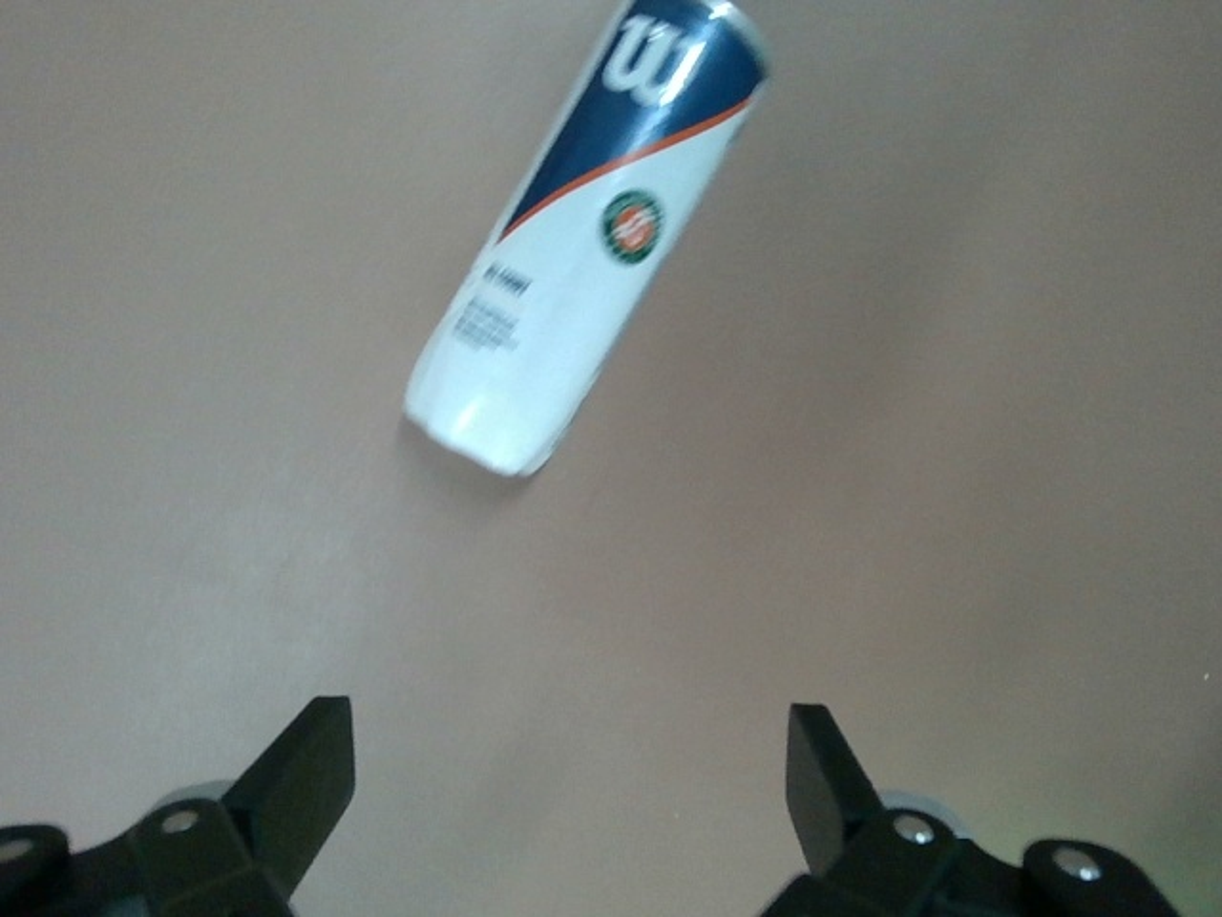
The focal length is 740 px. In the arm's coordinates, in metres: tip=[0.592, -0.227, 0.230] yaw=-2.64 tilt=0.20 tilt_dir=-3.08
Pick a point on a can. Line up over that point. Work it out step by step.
Can: at (669, 86)
Spot straight below the gripper: (518, 510)
Gap right in the picture ≈ 0.064 m
Gap up in the picture ≈ 0.190 m
Picture right, in the arm's axes = (cos(yaw), sin(yaw)) = (cos(-2.64), sin(-2.64)) = (-0.877, -0.481)
Picture up, in the arm's axes = (-sin(yaw), cos(yaw)) = (0.481, -0.877)
Move = gap right × picture right + gap up × picture up = 0.064 × (-0.877, -0.481) + 0.190 × (0.481, -0.877) = (0.035, -0.197) m
Target = tip + move = (0.592, -0.227) + (0.035, -0.197) = (0.627, -0.424) m
Distance to move = √(0.035² + (-0.197)²) = 0.200 m
Lined up before the move (within 0.02 m)? 0.200 ≥ 0.02, so no
